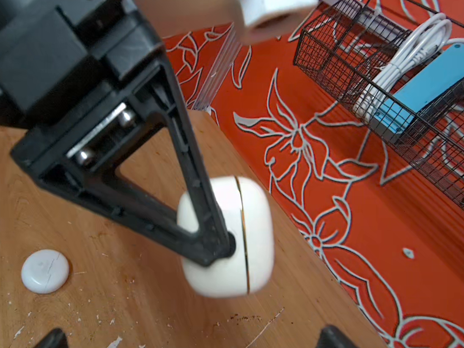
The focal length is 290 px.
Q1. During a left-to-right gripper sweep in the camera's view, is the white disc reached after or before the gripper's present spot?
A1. Before.

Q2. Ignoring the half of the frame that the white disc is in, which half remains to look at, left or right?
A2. Right.

